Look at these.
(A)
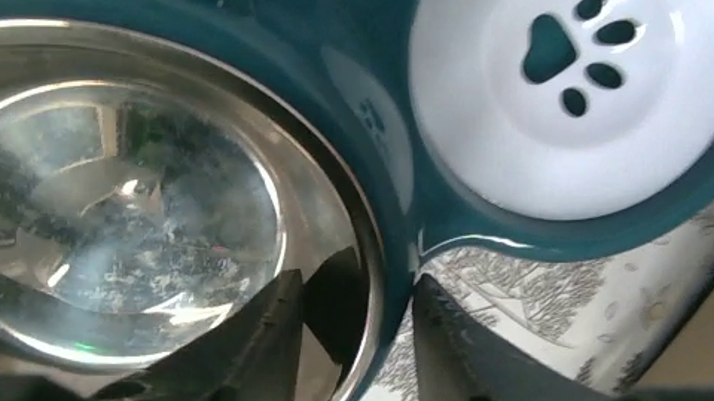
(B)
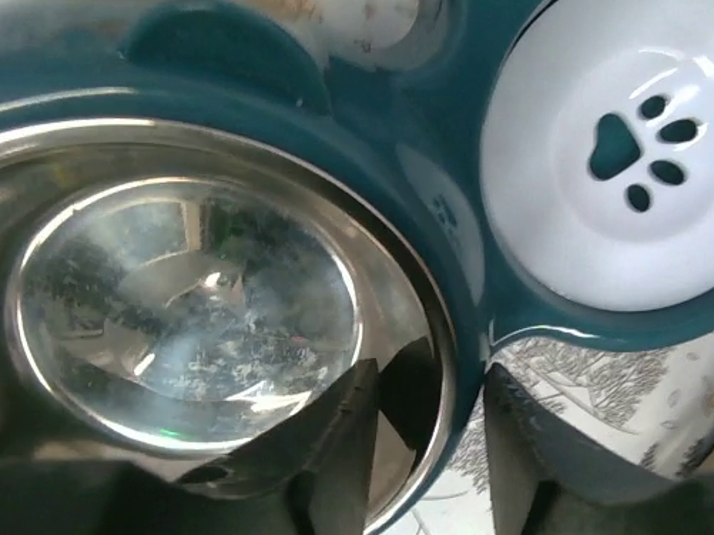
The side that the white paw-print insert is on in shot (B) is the right.
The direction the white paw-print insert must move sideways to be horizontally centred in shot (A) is left.
